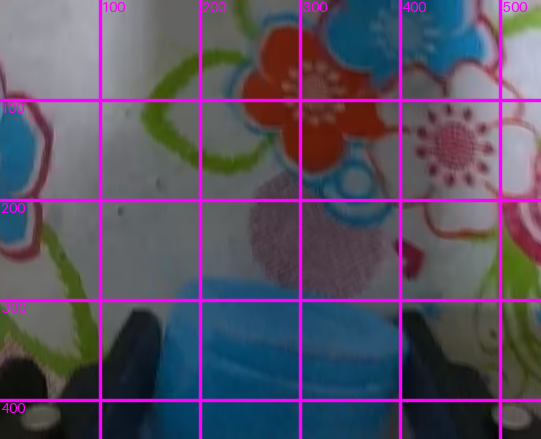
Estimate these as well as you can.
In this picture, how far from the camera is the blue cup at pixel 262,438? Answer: approximately 3.4 inches
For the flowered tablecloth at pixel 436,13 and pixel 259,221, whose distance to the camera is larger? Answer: pixel 259,221
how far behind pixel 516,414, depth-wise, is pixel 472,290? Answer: approximately 1.6 inches
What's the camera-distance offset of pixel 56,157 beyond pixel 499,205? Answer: approximately 1.9 inches
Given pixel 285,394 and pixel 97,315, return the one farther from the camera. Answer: pixel 97,315
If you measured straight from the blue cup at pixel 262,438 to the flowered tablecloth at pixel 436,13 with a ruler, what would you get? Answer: approximately 4.1 inches
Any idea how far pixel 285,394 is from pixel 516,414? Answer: approximately 1.7 inches
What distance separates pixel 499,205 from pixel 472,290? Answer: approximately 0.9 inches
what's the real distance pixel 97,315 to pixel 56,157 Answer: approximately 2.3 inches
